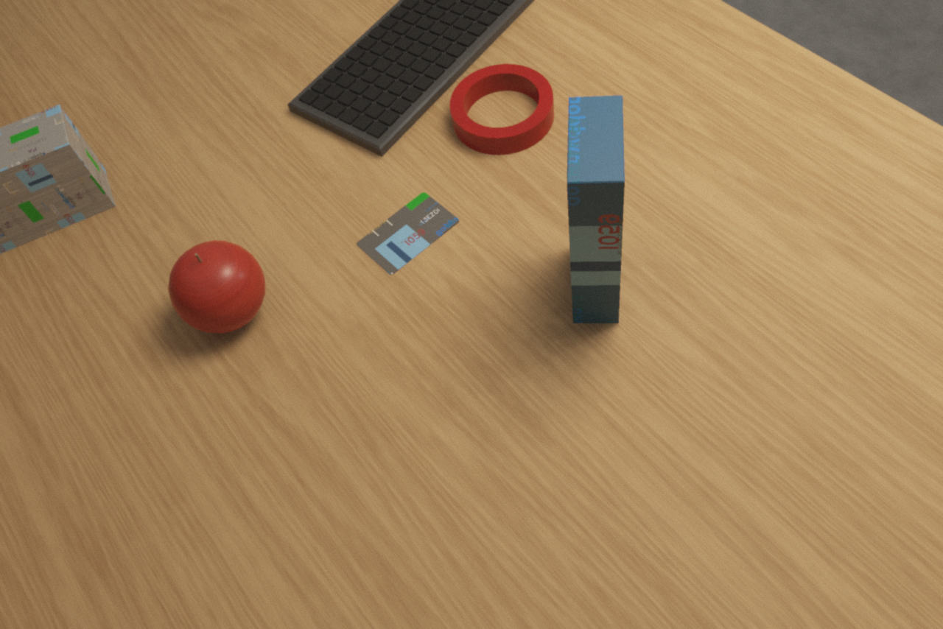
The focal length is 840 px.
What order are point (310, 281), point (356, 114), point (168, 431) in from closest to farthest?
1. point (168, 431)
2. point (310, 281)
3. point (356, 114)

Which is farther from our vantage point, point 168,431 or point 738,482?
point 168,431

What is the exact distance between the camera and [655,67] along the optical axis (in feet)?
2.853

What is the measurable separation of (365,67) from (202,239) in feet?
0.835

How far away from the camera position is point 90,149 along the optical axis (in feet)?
2.818

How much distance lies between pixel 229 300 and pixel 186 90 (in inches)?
14.00

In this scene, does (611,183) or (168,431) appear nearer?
(611,183)

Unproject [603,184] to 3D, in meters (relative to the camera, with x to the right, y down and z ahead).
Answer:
(0.089, -0.087, 0.565)

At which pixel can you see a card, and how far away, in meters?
[407,233], 0.792 meters

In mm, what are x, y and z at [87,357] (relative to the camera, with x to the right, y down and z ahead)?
(-347, 39, 761)

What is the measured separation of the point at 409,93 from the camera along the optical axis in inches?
34.22

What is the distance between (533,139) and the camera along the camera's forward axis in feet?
2.706

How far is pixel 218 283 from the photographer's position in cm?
70.0

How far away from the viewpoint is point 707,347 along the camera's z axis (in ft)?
2.261

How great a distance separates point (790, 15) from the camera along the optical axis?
83.95 inches

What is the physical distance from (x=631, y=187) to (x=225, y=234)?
39.2 centimetres

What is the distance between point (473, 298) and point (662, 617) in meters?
0.305

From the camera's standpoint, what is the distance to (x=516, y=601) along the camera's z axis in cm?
60.0
